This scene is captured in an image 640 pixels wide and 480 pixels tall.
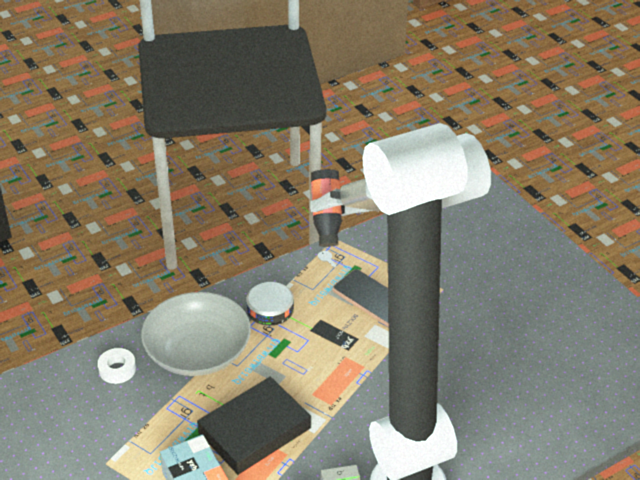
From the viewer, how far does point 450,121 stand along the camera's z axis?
3.59 m

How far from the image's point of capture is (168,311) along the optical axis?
82.79 inches

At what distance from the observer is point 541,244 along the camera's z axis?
2288 mm

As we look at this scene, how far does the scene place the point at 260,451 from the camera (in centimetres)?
188.7

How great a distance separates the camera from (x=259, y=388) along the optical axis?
1.97 m

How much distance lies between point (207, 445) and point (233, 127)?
1.13 metres

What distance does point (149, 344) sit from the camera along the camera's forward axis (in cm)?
204.8

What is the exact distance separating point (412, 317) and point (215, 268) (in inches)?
62.32

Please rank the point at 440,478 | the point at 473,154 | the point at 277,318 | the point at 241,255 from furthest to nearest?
the point at 241,255 > the point at 277,318 > the point at 440,478 > the point at 473,154

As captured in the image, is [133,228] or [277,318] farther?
[133,228]

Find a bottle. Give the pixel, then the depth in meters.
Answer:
(327, 216), 1.798 meters

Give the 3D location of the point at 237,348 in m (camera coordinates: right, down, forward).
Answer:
(-0.143, 0.188, 2.057)

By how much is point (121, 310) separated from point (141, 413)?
3.432 ft

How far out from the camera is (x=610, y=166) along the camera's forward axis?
3.44 m

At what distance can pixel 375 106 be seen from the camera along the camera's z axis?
11.959 ft

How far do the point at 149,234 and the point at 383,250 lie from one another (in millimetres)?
1101

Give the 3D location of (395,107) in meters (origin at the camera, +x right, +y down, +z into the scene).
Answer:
(0.232, -0.407, 3.642)

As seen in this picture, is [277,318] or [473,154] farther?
[277,318]
